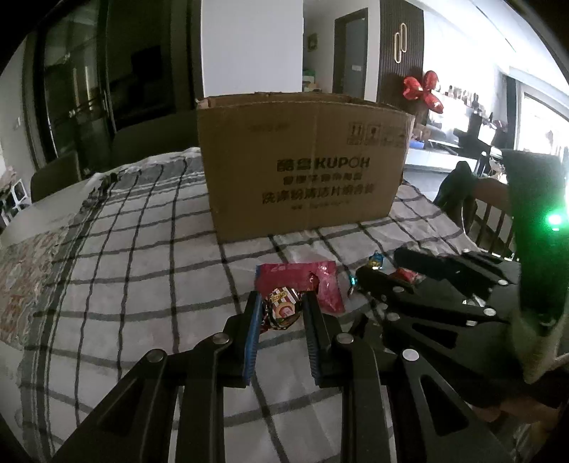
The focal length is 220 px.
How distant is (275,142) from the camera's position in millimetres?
178

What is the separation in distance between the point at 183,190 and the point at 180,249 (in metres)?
0.158

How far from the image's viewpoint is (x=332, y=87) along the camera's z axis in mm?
2725

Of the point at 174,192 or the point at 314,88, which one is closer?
the point at 174,192

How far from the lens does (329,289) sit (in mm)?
183

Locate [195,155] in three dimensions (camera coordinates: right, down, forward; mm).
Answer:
(-220, -221, 494)

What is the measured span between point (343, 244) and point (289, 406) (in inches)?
7.05

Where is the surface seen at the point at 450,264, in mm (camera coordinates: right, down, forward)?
(127, 17, 129)

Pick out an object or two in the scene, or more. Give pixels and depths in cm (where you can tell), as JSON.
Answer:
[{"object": "round foil-wrapped candy", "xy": [282, 312], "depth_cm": 11.9}, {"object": "red snack packet", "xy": [316, 281], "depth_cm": 18.3}, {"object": "patterned mat", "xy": [25, 263]}, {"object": "large open cardboard box", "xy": [302, 167], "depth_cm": 20.2}]

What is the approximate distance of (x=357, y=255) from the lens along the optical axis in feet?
0.762

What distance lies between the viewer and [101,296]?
0.179 meters

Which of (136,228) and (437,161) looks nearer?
(136,228)

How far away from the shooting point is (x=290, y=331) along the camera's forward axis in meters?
0.167

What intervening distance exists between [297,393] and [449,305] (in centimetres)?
11.5

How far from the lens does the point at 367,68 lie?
180.7 centimetres

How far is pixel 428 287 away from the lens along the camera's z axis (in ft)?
0.558

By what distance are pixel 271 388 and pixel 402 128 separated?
0.275 m

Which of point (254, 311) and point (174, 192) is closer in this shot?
point (254, 311)
